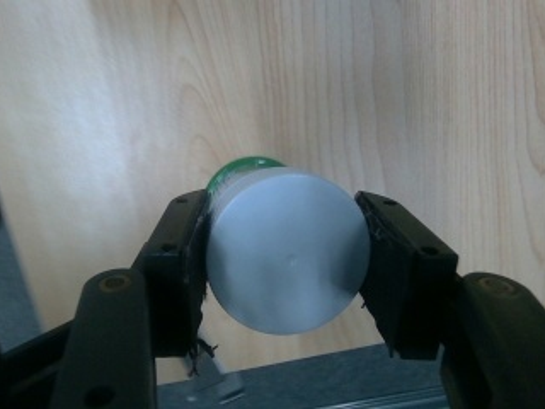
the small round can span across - 3.8 cm
